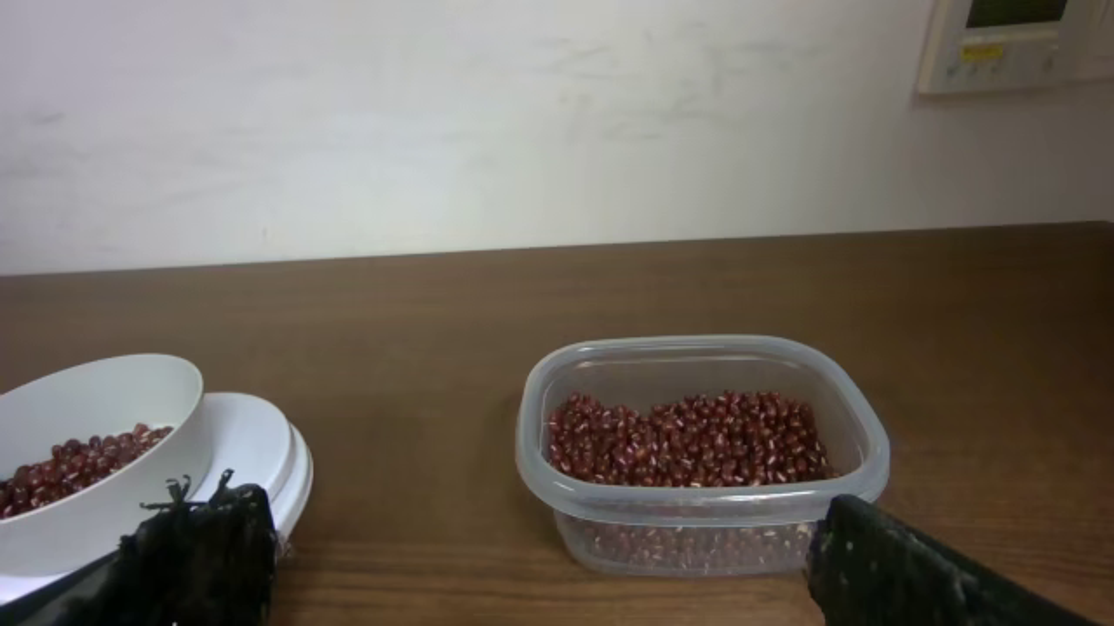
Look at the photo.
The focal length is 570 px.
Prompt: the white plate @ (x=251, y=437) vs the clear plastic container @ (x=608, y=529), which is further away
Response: the white plate

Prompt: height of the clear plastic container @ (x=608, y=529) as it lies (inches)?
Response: 2.9 in

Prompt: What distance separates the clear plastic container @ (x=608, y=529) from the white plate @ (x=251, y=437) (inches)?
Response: 8.4 in

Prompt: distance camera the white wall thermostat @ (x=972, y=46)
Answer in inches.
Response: 19.6 in

